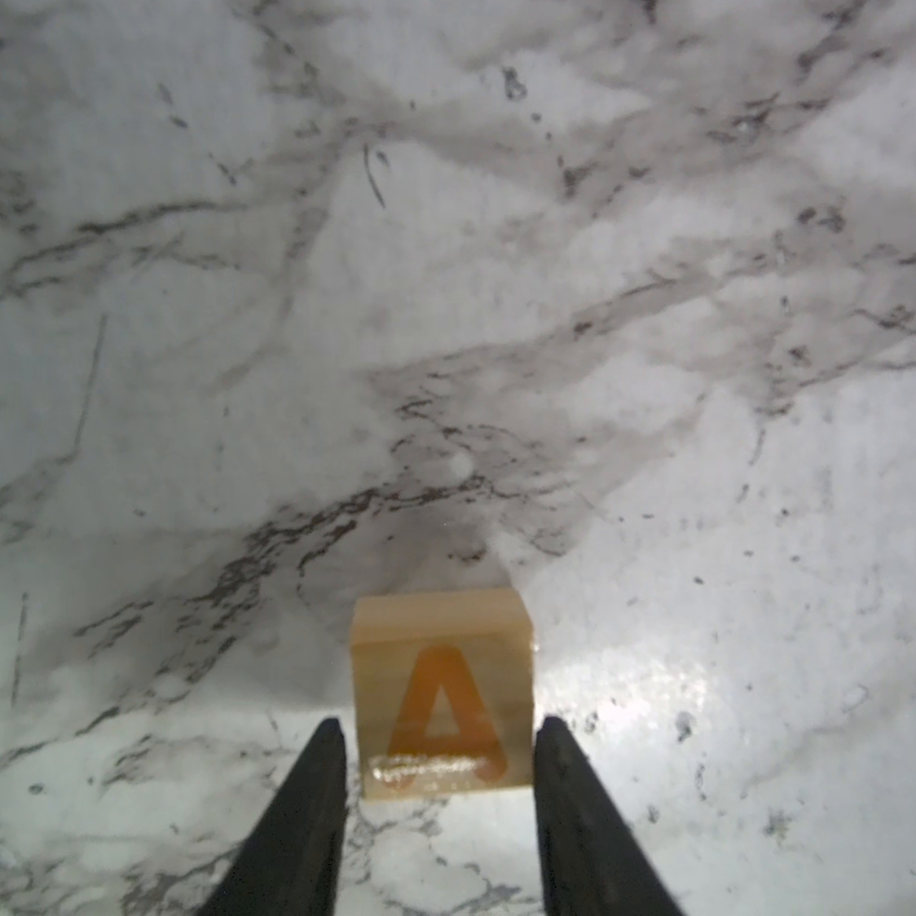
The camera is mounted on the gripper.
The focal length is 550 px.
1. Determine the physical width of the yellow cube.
1.1 inches
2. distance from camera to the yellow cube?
3.5 inches
